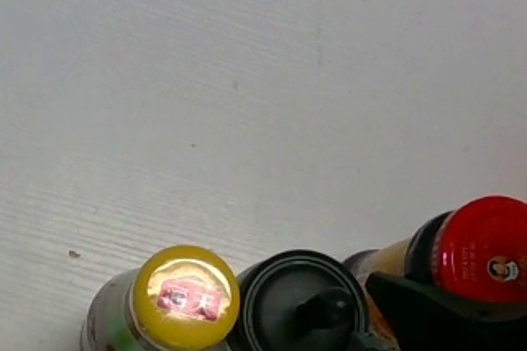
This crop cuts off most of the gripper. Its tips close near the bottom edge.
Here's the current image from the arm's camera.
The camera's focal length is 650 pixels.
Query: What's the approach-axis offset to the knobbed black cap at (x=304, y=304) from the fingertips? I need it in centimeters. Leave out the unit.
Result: 8
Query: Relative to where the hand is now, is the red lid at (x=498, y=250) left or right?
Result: right
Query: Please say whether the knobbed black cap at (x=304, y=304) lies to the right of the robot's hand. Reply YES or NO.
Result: YES
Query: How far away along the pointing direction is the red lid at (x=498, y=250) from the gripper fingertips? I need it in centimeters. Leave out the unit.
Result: 10
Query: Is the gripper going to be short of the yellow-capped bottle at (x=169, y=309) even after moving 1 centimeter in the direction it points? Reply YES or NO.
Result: YES
